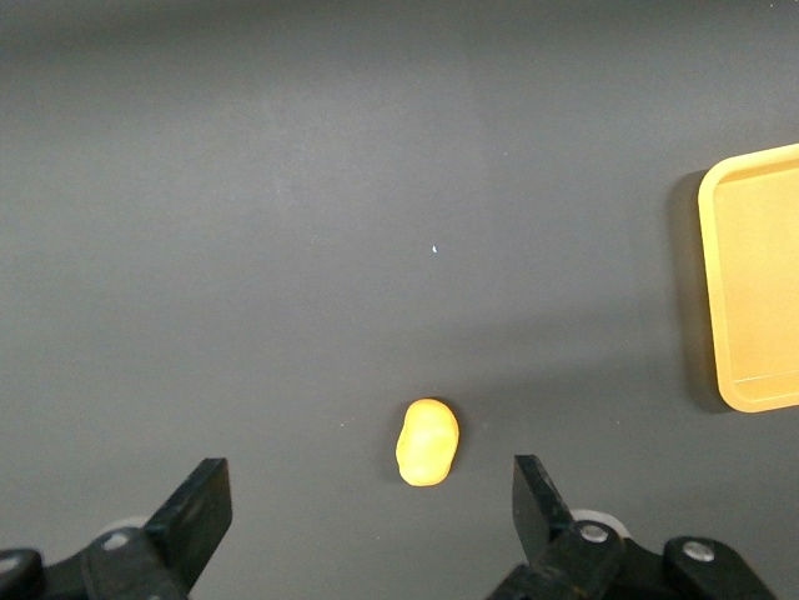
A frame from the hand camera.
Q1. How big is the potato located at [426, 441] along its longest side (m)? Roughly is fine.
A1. I'd put the potato located at [426, 441] at 0.09 m.

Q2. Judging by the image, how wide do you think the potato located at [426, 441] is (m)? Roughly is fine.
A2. Probably around 0.06 m.

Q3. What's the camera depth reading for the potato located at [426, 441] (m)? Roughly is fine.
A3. Estimated at 0.49 m.

